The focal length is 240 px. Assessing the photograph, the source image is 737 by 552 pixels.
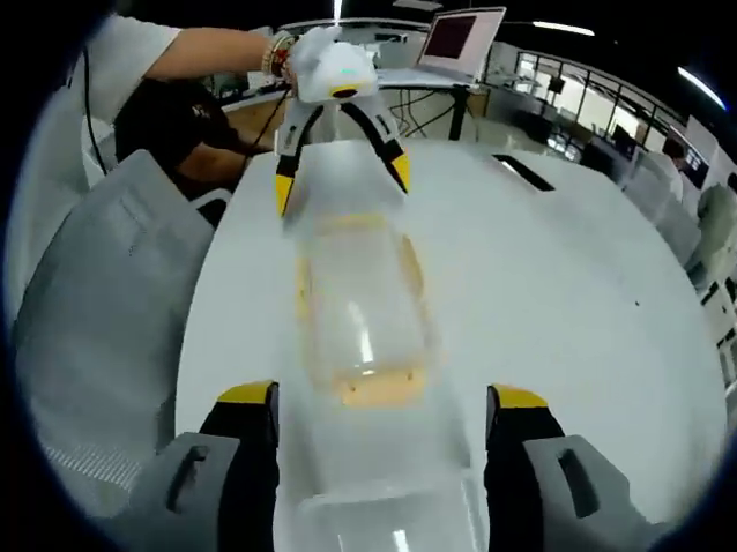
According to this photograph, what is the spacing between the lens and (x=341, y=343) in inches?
7.42

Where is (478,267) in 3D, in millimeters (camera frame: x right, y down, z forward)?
(116, -9, 239)

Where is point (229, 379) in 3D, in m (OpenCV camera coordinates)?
(-0.116, 0.085, 0.166)

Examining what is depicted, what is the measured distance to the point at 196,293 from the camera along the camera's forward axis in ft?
0.724

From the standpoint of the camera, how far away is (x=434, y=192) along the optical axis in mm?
332

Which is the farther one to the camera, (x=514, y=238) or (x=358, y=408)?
(x=514, y=238)

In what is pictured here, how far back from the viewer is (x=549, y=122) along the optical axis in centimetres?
291.7

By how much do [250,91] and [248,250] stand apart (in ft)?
6.850

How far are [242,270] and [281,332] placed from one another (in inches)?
3.66

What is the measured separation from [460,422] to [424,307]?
10.2 centimetres

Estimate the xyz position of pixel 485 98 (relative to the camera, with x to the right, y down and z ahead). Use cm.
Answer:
(218.7, -340.7, 334.7)

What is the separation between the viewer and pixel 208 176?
1.576 ft

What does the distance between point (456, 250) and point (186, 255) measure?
1.068 ft

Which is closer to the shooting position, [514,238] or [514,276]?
[514,276]

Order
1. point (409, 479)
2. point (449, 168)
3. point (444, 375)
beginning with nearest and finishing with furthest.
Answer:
1. point (409, 479)
2. point (444, 375)
3. point (449, 168)

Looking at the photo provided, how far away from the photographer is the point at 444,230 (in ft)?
0.907

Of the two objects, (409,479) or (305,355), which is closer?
(409,479)

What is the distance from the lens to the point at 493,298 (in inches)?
8.43

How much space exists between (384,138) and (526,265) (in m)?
0.218

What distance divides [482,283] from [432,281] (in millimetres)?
53

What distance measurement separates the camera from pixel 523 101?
9.827 feet

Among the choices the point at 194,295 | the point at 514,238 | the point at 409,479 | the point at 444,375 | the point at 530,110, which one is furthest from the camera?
the point at 530,110

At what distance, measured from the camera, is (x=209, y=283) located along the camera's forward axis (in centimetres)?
22.9
